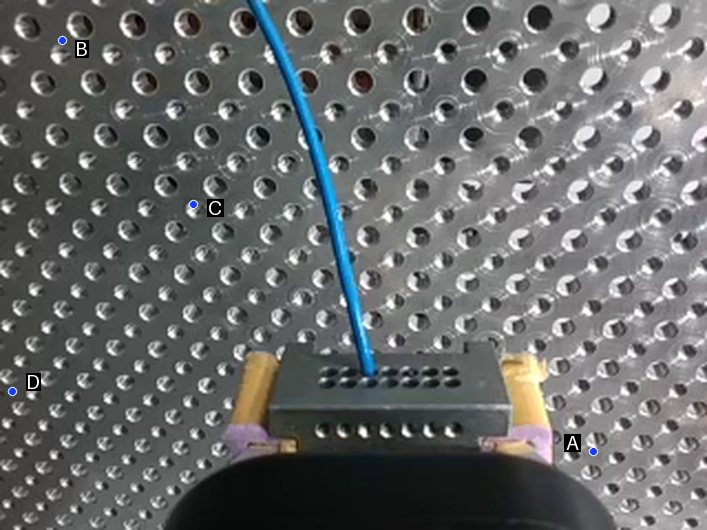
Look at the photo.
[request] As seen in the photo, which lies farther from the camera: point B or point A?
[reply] Point A
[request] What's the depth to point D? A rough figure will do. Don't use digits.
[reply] Thirty-four centimetres
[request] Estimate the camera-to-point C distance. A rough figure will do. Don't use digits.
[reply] Twenty-seven centimetres
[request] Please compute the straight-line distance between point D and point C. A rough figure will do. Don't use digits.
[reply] Fifteen centimetres
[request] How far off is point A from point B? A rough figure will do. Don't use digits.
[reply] Twenty-eight centimetres
